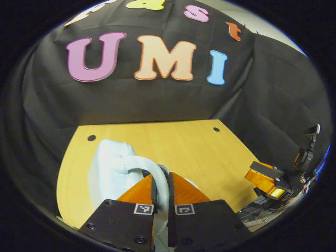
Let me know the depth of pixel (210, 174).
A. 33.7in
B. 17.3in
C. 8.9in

B

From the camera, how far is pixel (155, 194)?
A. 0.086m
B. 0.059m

A

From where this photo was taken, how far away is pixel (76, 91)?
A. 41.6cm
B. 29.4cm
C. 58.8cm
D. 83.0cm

A

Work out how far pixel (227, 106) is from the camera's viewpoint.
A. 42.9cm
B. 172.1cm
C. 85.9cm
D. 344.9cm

C

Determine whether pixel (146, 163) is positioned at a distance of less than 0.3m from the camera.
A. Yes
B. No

A

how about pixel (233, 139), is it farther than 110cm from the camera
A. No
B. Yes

A

